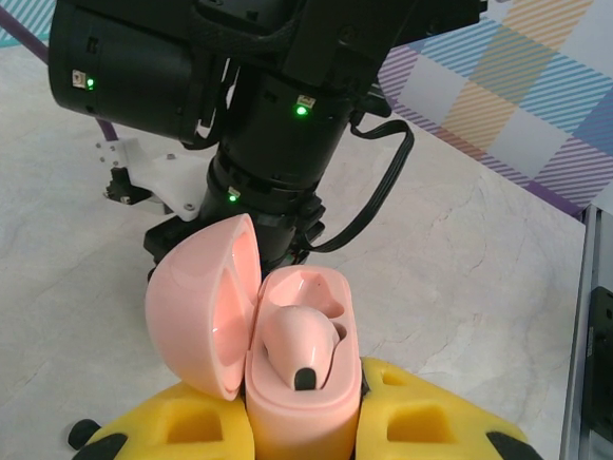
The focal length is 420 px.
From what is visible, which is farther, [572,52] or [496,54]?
[496,54]

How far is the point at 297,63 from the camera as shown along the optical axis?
0.146 metres

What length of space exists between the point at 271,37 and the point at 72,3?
7.4 cm

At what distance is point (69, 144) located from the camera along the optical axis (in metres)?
0.407

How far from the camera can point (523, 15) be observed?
1.922 ft

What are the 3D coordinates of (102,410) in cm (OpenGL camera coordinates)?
(-12.7, -11.3, -25.4)

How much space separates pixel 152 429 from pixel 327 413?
0.026 meters

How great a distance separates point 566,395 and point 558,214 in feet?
1.019

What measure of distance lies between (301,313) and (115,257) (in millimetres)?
304

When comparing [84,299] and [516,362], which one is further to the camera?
[516,362]

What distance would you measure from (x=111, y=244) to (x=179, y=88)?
0.718ft

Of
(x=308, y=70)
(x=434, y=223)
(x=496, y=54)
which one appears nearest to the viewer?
(x=308, y=70)

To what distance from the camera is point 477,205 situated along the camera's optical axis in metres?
0.550

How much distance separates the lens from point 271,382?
0.066m

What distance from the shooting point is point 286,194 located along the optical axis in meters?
0.205

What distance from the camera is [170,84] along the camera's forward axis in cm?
16.4

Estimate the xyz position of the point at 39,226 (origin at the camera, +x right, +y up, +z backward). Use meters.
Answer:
(-0.217, 0.003, -0.332)

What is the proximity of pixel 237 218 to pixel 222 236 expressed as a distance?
0.011 metres

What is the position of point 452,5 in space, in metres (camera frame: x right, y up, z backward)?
(0.051, 0.078, -0.143)

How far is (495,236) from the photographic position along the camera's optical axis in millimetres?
511

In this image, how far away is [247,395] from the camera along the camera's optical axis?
0.066 meters

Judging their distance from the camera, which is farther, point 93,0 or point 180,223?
point 180,223

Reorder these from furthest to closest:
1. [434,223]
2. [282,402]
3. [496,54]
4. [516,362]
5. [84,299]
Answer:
[496,54] > [434,223] > [516,362] > [84,299] > [282,402]
